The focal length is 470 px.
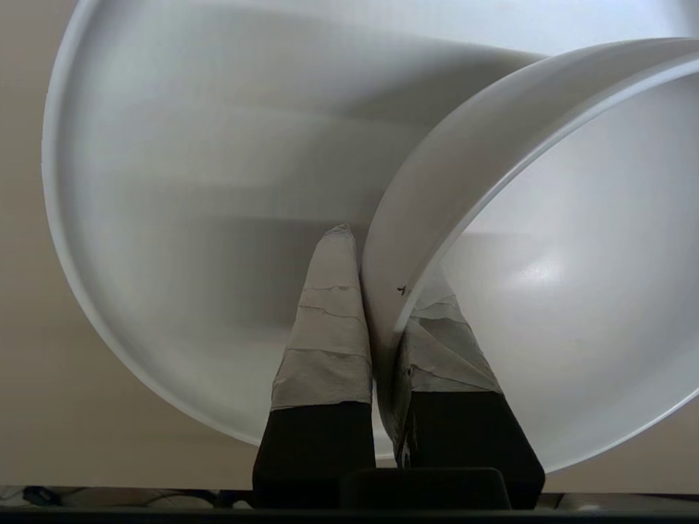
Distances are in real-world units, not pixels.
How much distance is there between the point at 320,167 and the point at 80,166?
8.4cm

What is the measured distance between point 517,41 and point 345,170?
0.242ft

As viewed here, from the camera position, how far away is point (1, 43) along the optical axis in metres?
0.150

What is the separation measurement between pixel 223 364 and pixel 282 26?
14.2cm

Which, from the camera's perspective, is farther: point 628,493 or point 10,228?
point 628,493

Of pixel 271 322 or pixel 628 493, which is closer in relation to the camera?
pixel 271 322

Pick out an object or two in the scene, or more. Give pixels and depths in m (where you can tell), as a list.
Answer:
- bowl [590,255]
- white oval plate [210,183]: 0.174 m

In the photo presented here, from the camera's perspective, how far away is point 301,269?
19.7 centimetres

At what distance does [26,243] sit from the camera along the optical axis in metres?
0.182

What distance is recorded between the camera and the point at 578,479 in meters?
0.298

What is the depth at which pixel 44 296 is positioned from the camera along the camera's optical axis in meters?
0.193

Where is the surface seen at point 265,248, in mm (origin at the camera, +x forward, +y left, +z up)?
(191, 34, 5)

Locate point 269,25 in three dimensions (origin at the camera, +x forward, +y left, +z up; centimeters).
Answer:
(15.3, 2.6, 7.6)

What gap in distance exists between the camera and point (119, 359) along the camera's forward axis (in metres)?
0.193

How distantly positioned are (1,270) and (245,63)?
13.0cm

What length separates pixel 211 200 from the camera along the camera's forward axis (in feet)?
0.581

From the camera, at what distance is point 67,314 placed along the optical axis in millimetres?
198
